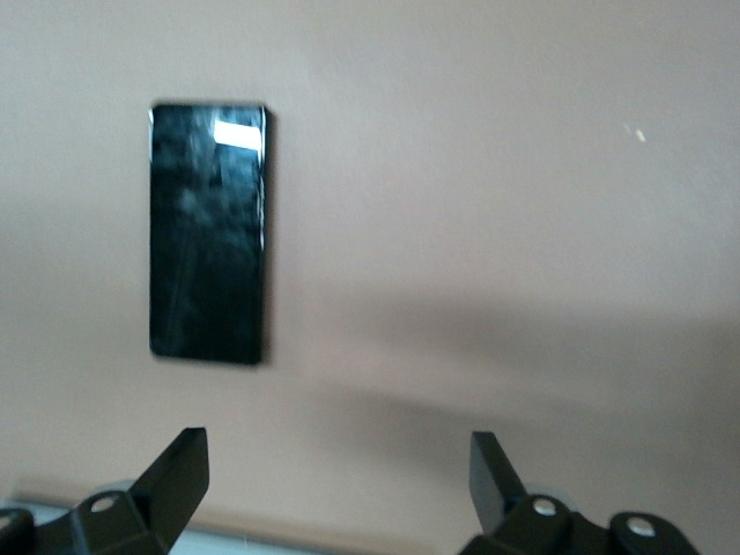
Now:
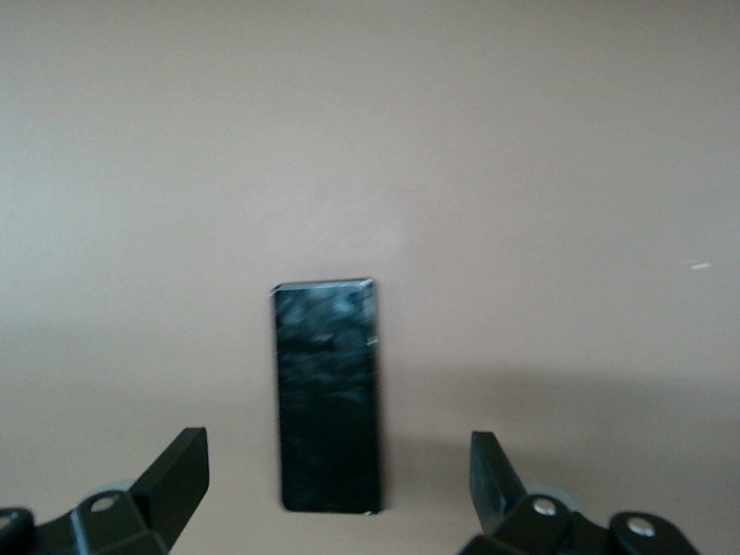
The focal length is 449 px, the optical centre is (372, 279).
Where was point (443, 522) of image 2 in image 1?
[322, 381]
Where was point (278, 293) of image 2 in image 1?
[158, 108]
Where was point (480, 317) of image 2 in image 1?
[389, 167]
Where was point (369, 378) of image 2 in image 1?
[256, 223]
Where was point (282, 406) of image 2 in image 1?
[155, 244]
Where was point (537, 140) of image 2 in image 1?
out of view
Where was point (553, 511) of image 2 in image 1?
on the gripper
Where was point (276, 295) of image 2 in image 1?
[156, 111]
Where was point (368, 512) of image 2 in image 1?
[245, 363]
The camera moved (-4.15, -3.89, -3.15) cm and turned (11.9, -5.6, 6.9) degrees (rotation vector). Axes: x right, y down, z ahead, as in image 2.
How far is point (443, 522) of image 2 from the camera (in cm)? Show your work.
Same point in image 1: (322, 381)
Lens distortion: small
With the camera's turn undone = (322, 381) rotated by (-11.9, 5.6, -6.9) degrees = (383, 488)
Disparity in x = 383 - 443 = -60 px
Pixels from centre = 383 - 372 = 11 px
Depth = (focal length * move right - pixels from centre * move ahead) / disparity = (449 * (-4.15) - 11 * (-3.15)) / (-60) = (-1863.35 - (-34.65)) / (-60) = -1828.7 / (-60) = 30.5 cm
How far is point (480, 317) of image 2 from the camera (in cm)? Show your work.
Same point in image 1: (389, 167)
Lens distortion: small
With the camera's turn undone = (389, 167) rotated by (-11.9, 5.6, -6.9) degrees = (424, 258)
Disparity in y = 258 - 317 = -59 px
Pixels from centre = 258 - 279 = -21 px
Depth = (focal length * move down - pixels from centre * move ahead) / disparity = (449 * (-3.89) - (-21) * (-3.15)) / (-59) = (-1746.61 - 66.15) / (-59) = -1812.76 / (-59) = 30.7 cm
